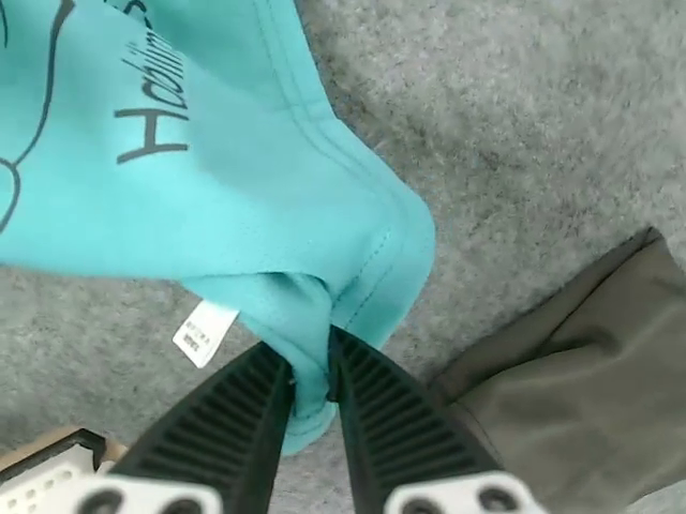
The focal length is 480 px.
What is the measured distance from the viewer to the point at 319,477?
0.293 metres

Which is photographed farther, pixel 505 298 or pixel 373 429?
pixel 505 298

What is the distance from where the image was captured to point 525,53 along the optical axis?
24.8cm

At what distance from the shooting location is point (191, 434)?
90 mm

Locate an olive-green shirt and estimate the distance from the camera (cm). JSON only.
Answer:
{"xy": [579, 384], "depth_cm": 27.5}

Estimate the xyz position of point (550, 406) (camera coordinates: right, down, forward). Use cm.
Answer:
(11.1, 8.4, 27.5)

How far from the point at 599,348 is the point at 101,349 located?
10.61 inches

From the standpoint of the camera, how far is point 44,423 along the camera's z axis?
261mm

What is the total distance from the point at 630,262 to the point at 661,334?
0.046m

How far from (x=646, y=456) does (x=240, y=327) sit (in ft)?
0.844

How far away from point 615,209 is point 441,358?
0.429 ft

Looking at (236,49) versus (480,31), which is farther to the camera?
(480,31)

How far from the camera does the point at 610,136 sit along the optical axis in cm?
26.5

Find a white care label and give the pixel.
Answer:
[204,332]

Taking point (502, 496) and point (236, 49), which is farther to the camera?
point (236, 49)

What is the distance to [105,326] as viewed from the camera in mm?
252

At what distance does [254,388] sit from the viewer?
105mm

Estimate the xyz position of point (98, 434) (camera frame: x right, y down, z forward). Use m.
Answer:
(-0.140, 0.097, 0.266)

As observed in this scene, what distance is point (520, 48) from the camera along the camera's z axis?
247mm
